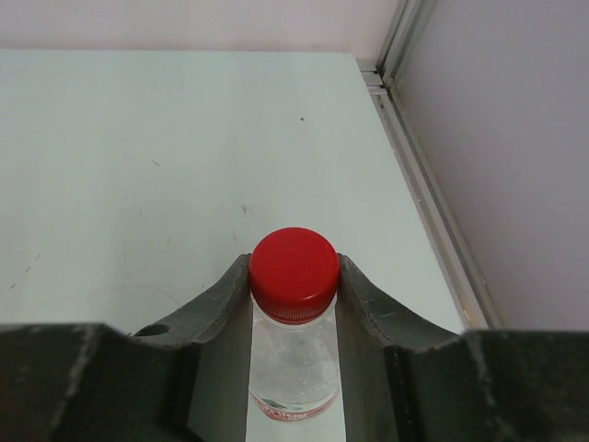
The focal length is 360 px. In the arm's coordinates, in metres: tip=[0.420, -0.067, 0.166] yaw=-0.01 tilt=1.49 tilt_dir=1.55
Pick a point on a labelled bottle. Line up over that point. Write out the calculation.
Labelled bottle: pixel (295, 262)
Spot straight below the gripper: (295, 263)
Gap right in the picture ≈ -0.003 m
Gap up in the picture ≈ -0.014 m
Picture right, in the arm's axes = (cos(yaw), sin(yaw)) = (cos(-0.01), sin(-0.01)) = (1.000, -0.010)
Picture up, in the arm's axes = (-sin(yaw), cos(yaw)) = (0.010, 1.000)
Move = gap right × picture right + gap up × picture up = -0.003 × (1.000, -0.010) + (-0.014) × (0.010, 1.000) = (-0.003, -0.014) m
Target = tip + move = (0.420, -0.067) + (-0.003, -0.014) = (0.417, -0.081) m
Distance to move = √((-0.003)² + (-0.014)²) = 0.014 m
Lined up before the move (within 0.02 m)? 0.014 < 0.02, so yes
